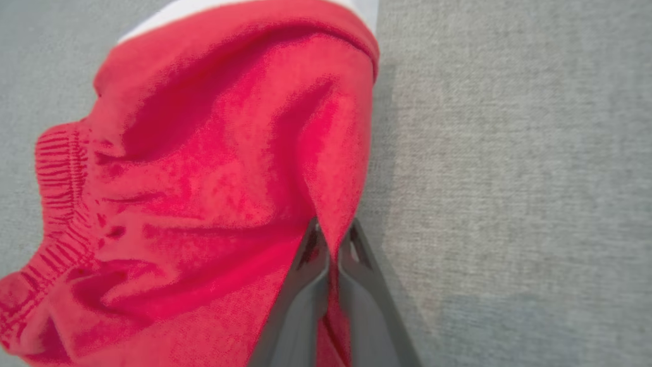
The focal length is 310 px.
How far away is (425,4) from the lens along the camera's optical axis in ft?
0.47

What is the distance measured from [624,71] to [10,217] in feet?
1.06

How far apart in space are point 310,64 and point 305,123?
17 mm

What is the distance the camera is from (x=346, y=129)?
92 millimetres

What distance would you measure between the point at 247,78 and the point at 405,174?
0.07 m

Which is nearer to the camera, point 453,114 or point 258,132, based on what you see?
point 258,132

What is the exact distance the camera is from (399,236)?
4.43 inches

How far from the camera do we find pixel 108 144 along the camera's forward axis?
114mm

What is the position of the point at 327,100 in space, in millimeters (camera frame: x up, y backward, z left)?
(25, -94, 0)

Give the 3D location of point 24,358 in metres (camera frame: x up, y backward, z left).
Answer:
(-0.082, -0.133, 0.142)

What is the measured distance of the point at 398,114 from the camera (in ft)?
0.42

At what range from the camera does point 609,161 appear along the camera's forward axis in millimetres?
101

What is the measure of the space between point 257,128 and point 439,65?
0.265ft

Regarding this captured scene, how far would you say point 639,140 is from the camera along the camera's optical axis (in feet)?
0.33

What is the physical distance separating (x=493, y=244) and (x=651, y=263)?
0.04 meters

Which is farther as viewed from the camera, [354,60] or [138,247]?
[138,247]

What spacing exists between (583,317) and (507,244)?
2.9 cm

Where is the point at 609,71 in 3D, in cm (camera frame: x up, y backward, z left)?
(4.0, -11.0, -10.0)

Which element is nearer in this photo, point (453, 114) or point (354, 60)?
point (354, 60)

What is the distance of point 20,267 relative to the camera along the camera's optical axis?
172 mm

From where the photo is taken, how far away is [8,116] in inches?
9.00
